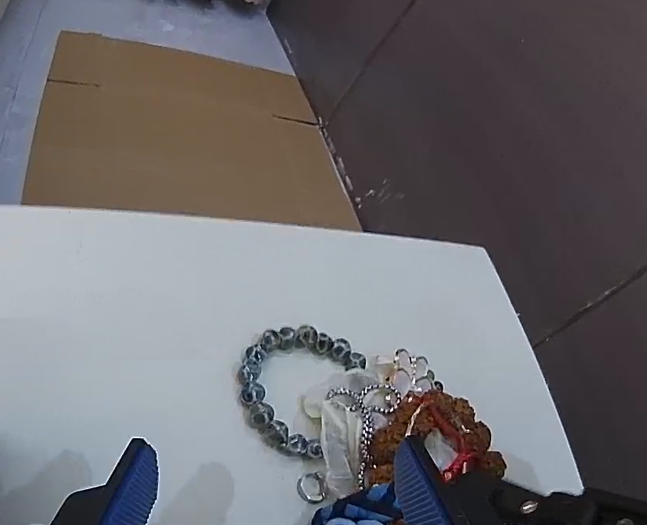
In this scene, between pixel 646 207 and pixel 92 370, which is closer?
pixel 92 370

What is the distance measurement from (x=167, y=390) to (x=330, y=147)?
3.548ft

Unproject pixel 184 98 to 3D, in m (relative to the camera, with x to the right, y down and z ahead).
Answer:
(-0.313, -0.389, 1.048)

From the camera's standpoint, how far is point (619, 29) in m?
0.579

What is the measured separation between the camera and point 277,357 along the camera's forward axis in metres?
0.215

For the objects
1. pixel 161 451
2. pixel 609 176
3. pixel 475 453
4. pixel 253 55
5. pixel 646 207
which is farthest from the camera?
pixel 253 55

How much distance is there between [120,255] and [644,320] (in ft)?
2.075

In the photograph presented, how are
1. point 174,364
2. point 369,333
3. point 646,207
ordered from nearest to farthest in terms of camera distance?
point 174,364, point 369,333, point 646,207

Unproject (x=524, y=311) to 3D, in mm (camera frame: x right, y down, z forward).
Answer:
(319, 69, 715)

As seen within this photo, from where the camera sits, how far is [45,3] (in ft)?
3.442

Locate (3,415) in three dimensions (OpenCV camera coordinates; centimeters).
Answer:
(-11.3, 5.2, 13.7)

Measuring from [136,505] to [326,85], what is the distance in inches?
49.68

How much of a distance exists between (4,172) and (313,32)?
95.3cm

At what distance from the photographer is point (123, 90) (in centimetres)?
96.9

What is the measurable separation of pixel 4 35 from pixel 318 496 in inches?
48.96

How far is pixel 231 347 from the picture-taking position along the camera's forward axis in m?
0.206

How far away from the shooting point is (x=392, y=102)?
1.013 metres

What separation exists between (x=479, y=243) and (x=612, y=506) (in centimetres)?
71.8

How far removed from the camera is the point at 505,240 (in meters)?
0.759

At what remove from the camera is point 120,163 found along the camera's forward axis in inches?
32.97

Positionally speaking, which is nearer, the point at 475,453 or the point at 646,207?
the point at 475,453

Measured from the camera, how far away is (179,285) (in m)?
0.210
